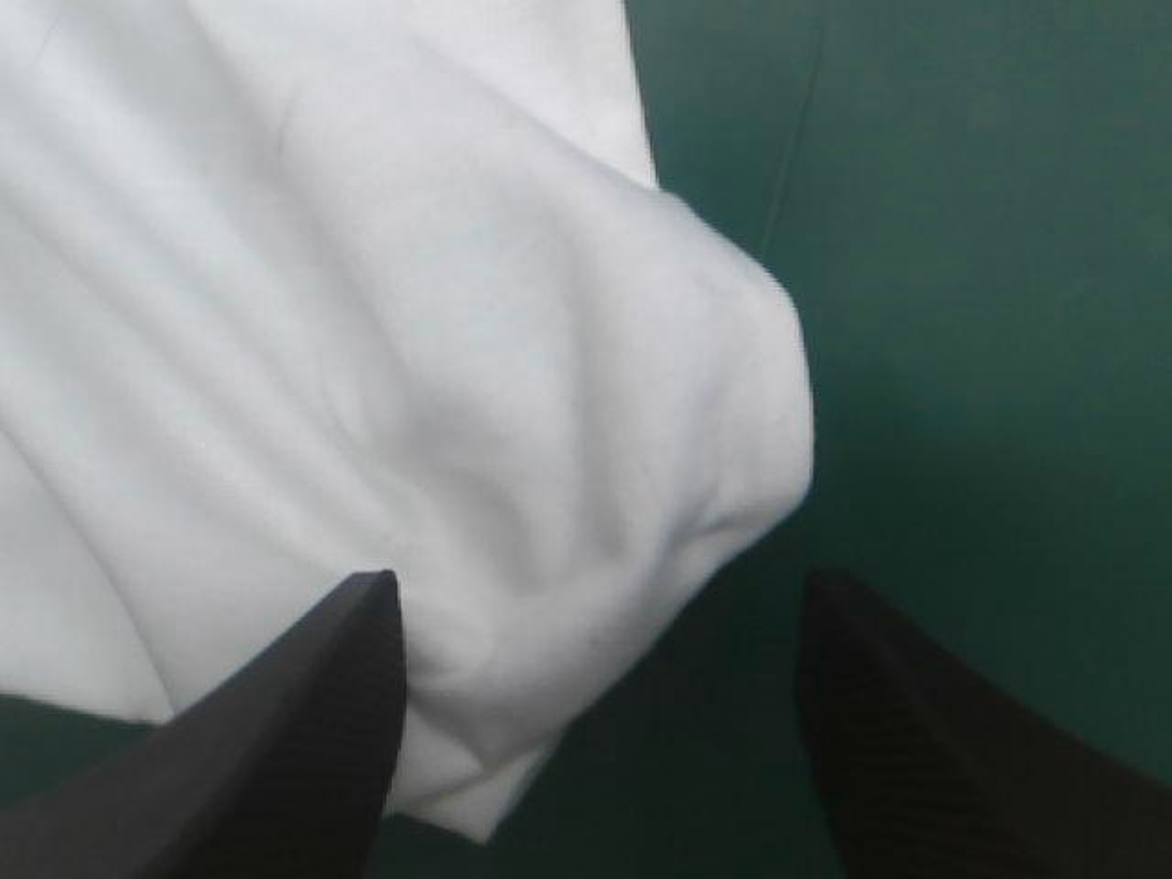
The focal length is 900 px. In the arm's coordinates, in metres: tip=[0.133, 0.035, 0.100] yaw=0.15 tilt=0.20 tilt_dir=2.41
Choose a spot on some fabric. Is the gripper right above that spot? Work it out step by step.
Fabric: pixel (359, 301)
Going straight down, the gripper lands at: (594, 634)
Error right in the picture ≈ -0.036 m
Error up in the picture ≈ 0.043 m
Picture right, in the arm's axes = (cos(yaw), sin(yaw)) = (cos(0.15), sin(0.15)) = (0.989, 0.149)
Picture up, in the arm's axes = (-sin(yaw), cos(yaw)) = (-0.149, 0.989)
Move = error right * picture right + error up * picture up = -0.036 * (0.989, 0.149) + 0.043 * (-0.149, 0.989) = (-0.042, 0.037) m
Goal = tip + move = (0.133, 0.035) + (-0.042, 0.037) = (0.091, 0.072) m
Distance to move = sqrt((-0.042)^2 + 0.037^2) = 0.056 m
Lined up (within 0.02 m)? 0.056 >= 0.02, so no
